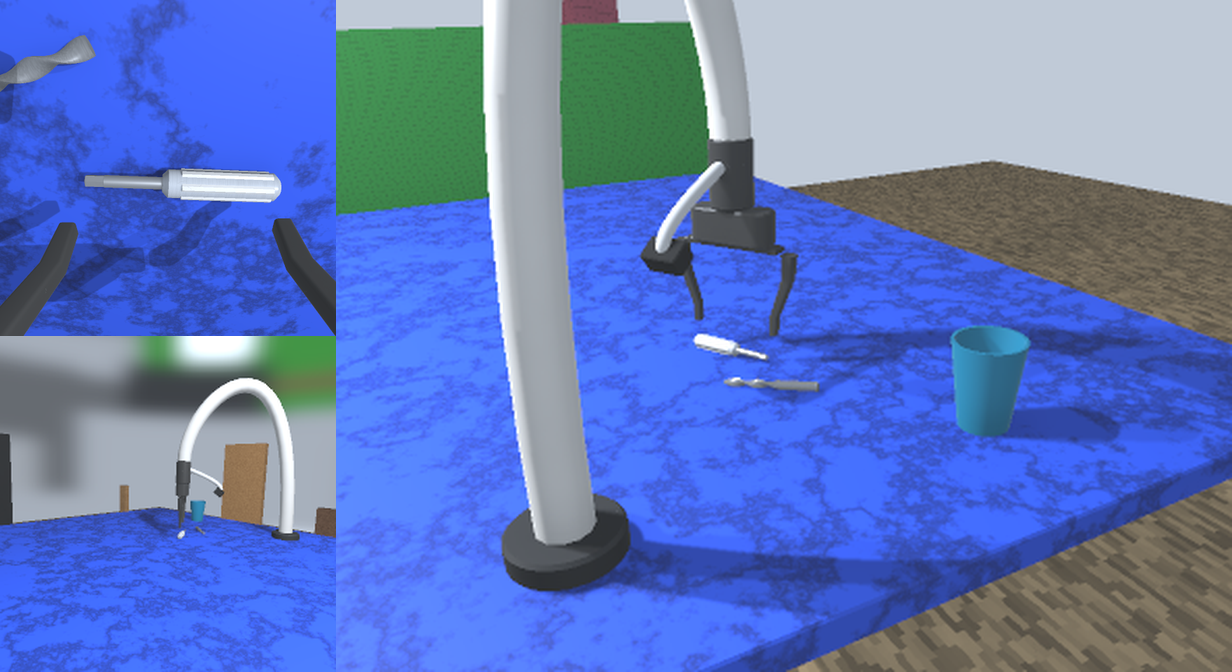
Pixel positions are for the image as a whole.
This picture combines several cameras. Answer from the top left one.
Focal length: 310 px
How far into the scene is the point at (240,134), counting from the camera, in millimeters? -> about 161 millimeters
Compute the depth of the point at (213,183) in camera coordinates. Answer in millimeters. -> about 161 millimeters
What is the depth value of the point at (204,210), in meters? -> about 0.191 meters
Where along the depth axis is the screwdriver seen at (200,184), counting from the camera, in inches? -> about 6.3 inches
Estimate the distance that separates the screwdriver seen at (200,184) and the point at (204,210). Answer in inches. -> about 1.4 inches
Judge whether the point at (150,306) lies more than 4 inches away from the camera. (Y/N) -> Y
